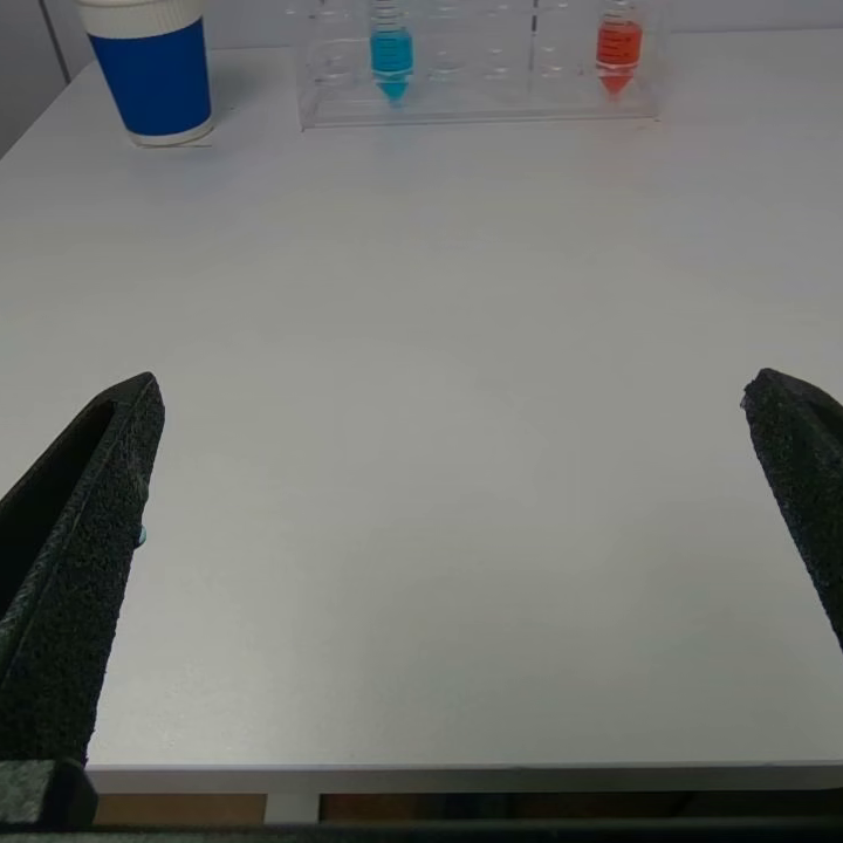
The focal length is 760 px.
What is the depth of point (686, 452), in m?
0.28
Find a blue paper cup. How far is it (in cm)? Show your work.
Position in the image: (171, 48)
Edge pixels: (105, 74), (206, 65)
Size in pixels = √((206 − 105)² + (74 − 65)²) = 101 px
Real size ≈ 6.3 cm
Depth = focal length × real size ÷ size in pixels = 760 × 6.3 ÷ 101 = 47.4 cm
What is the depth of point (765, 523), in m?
0.26
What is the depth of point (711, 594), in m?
0.24
